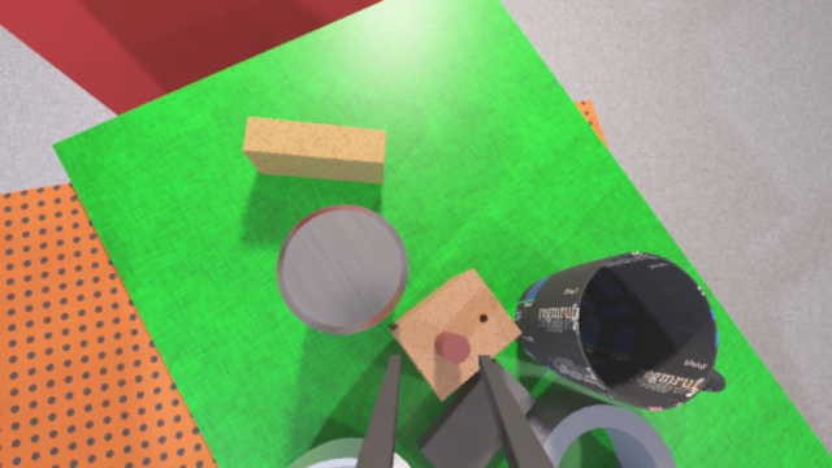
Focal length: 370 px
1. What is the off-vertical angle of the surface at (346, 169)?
0 deg
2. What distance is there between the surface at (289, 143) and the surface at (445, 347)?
7.2 inches
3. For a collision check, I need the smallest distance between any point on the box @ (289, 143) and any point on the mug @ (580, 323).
5.9 inches
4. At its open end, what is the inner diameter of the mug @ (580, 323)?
3.4 inches
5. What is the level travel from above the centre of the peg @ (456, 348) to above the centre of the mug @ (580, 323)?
4.3 inches
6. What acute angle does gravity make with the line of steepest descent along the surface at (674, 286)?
0 deg
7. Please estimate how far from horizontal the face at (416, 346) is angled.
0 deg
